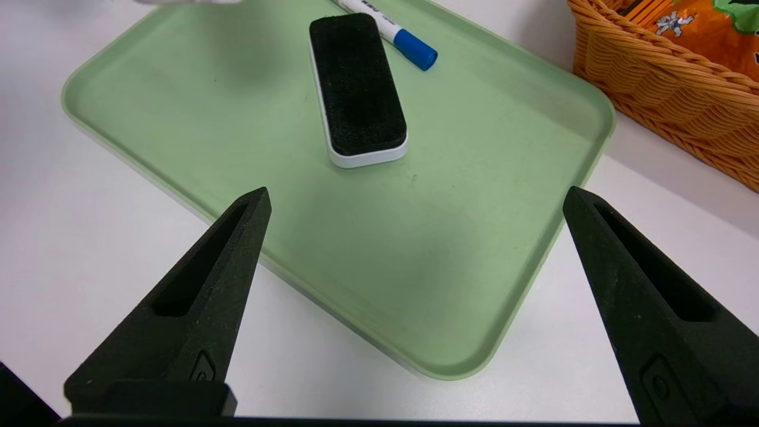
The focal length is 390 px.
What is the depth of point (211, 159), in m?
0.294
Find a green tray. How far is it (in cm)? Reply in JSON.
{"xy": [474, 236], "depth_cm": 27.7}
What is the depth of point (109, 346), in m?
0.064
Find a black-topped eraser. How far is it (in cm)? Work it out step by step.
Location: (357, 83)
Edge pixels: (320, 91), (392, 75)
Size in the image = sqrt((392 - 320)^2 + (91 - 75)^2) = 74 px
Physical size ≈ 5.4 cm
Distance from the camera = focal length * physical size / size in the image = 390 * 5.4 / 74 = 28.5 cm
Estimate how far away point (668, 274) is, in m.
0.082
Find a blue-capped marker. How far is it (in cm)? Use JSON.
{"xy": [394, 32], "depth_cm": 32.6}
